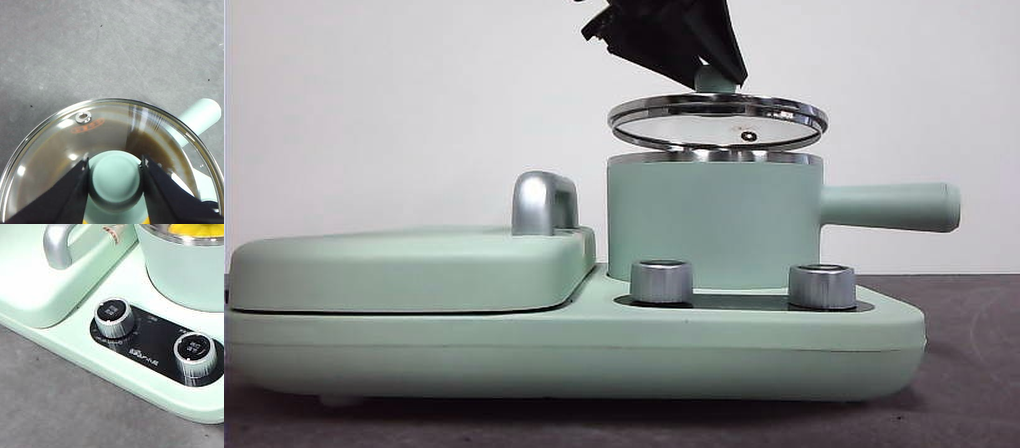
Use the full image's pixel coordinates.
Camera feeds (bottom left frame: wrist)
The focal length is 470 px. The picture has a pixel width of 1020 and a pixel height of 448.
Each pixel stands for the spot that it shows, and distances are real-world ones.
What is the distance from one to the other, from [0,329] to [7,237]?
10.6 centimetres

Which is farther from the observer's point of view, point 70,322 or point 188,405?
point 70,322

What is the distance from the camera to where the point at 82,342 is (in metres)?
0.430

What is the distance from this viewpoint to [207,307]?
411 millimetres

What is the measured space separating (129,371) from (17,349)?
16.6cm

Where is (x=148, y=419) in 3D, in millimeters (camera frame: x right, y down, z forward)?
(33, 76, 428)

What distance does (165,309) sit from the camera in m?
0.432

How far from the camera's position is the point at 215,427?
1.338 feet

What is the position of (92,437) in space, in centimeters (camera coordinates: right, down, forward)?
(-1.7, 9.2, 43.2)

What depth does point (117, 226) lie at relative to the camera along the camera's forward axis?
0.473m

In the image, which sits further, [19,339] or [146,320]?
[19,339]

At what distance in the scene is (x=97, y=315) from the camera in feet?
1.372

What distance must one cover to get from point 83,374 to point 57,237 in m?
0.137

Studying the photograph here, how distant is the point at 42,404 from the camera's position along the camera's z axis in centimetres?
46.7

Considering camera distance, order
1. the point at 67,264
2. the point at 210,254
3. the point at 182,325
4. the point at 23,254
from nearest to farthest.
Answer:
the point at 210,254 → the point at 182,325 → the point at 67,264 → the point at 23,254

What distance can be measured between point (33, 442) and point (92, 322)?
122 millimetres

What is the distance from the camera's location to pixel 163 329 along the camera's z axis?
415 millimetres
